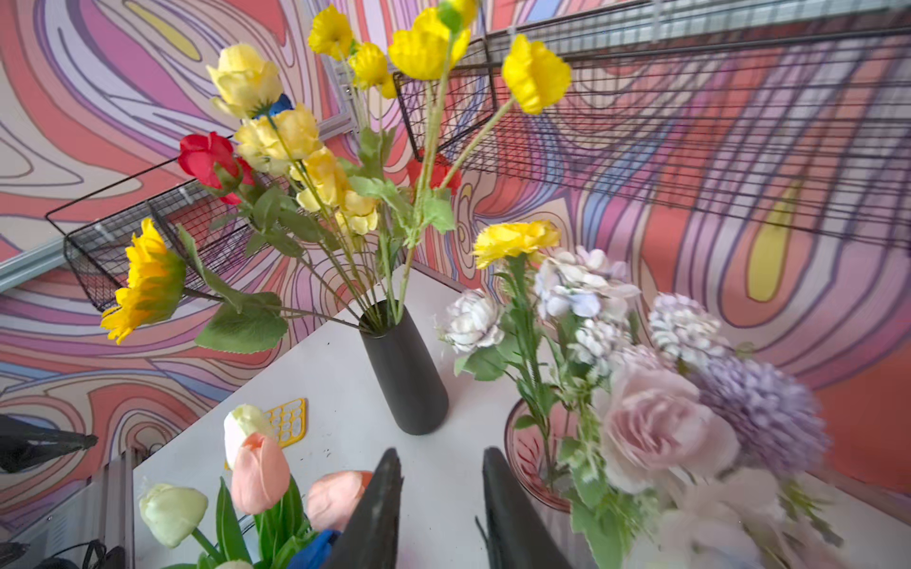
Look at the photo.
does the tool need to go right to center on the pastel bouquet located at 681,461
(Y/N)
Y
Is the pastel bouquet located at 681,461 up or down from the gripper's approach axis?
down
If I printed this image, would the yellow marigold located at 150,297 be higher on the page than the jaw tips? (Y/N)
Y
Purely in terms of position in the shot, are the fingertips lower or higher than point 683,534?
higher
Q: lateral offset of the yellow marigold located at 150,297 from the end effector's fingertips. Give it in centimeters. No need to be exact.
left: 23 cm
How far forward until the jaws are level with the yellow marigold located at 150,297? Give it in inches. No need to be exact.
~6 in
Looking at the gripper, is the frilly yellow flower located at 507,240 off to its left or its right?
right
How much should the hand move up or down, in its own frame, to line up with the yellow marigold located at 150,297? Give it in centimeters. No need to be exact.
down: 3 cm
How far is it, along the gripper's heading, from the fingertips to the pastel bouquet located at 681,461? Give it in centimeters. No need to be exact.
~4 cm
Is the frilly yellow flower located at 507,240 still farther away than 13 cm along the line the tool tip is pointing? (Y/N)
Y
